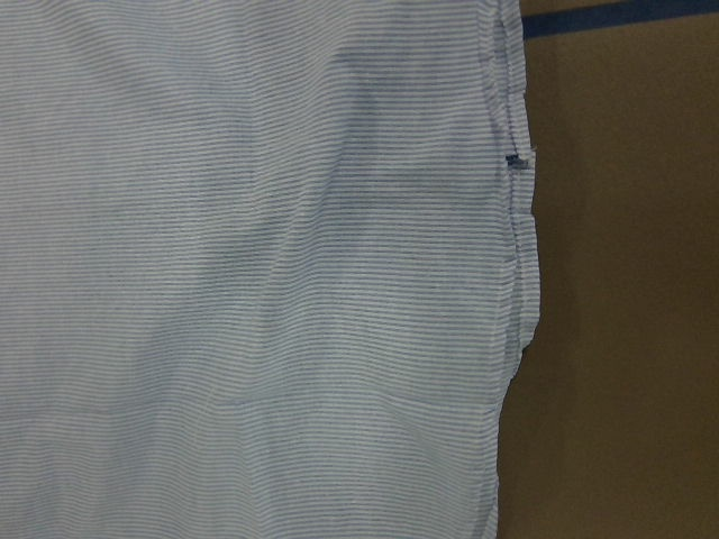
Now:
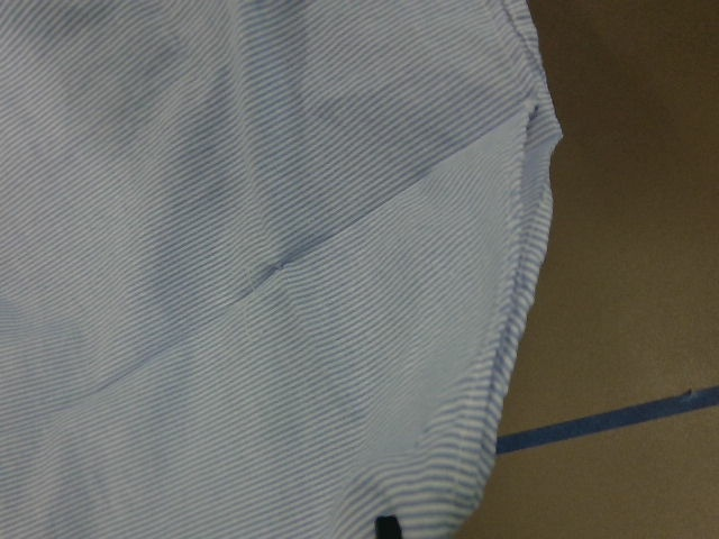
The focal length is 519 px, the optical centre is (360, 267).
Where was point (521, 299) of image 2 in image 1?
out of view
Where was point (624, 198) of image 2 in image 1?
out of view
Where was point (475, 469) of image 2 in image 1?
out of view
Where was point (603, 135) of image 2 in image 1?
out of view
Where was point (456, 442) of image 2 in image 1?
out of view
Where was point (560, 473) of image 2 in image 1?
out of view
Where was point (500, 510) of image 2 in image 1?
out of view
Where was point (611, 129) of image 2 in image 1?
out of view
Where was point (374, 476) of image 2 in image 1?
out of view
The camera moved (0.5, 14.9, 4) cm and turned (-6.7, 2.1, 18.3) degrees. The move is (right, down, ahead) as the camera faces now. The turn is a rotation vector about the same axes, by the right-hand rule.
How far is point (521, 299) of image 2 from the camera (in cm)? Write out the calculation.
In image 1: out of view, so can't triangulate
Depth: about 18.3 cm
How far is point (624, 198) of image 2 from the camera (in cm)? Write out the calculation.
In image 1: out of view, so can't triangulate
Depth: about 23.5 cm
